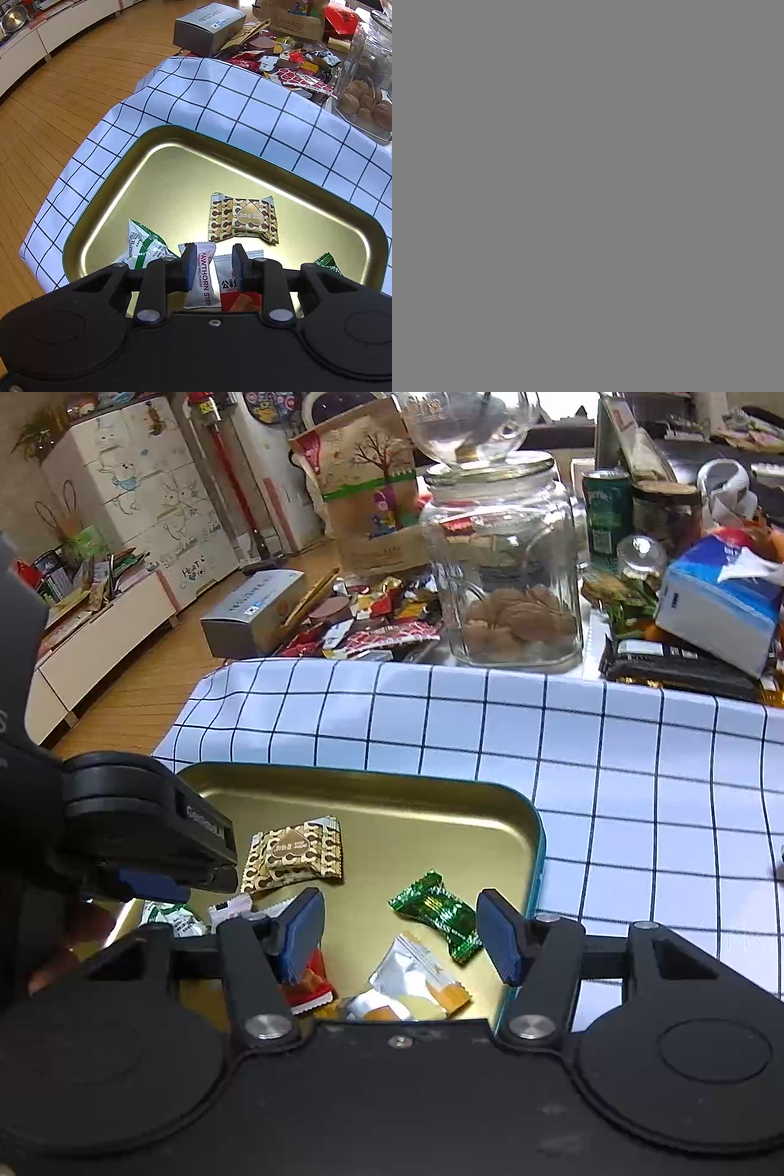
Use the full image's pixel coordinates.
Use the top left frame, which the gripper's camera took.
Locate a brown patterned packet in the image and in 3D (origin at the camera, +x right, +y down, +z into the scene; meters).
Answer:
(241, 221), at (0.044, 0.025, 0.211)

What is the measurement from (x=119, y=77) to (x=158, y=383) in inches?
42.54

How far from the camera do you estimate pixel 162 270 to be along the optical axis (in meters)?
0.089

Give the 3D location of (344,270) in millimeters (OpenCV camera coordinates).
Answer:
(160, 82, 196)

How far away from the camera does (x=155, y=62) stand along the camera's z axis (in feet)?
3.003

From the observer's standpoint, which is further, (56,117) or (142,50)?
(142,50)

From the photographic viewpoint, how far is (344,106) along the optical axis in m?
0.266

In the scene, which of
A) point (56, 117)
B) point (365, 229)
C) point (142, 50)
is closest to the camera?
point (365, 229)

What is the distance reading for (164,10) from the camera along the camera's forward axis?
4.355ft

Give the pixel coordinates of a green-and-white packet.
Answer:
[141,243]

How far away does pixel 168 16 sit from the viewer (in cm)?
123.8

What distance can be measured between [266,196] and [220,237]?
71 millimetres

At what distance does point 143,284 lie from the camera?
3.07 inches

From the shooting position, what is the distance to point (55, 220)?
0.817 ft

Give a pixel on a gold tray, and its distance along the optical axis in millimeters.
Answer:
(183, 168), 261 millimeters

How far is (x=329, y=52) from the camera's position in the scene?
0.293 metres

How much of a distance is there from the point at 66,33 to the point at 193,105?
1.671 m

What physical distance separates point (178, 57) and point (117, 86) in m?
0.695

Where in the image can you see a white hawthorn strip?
[203, 278]

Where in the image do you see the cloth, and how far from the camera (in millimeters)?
[243, 105], 242 millimeters

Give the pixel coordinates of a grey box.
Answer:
(207,25)

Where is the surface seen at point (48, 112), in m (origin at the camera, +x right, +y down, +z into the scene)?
(-0.704, -0.390, 0.842)

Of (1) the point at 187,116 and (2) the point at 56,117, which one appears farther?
(2) the point at 56,117
